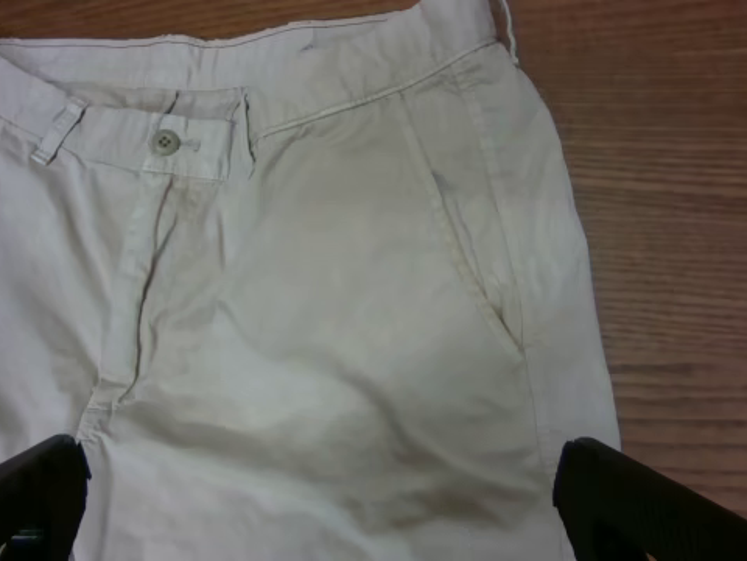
(1) Can you confirm the button at <167, 141> lies to the right of the end effector?
Solution: No.
(2) In a straight line, how far is the shorts at <220, 257> from the fingertips? Round it.
Solution: 0.24 m.
(3) Along the approach axis only, how far from the fingertips to the button at <167, 141>? Round it.
Solution: 0.28 m.
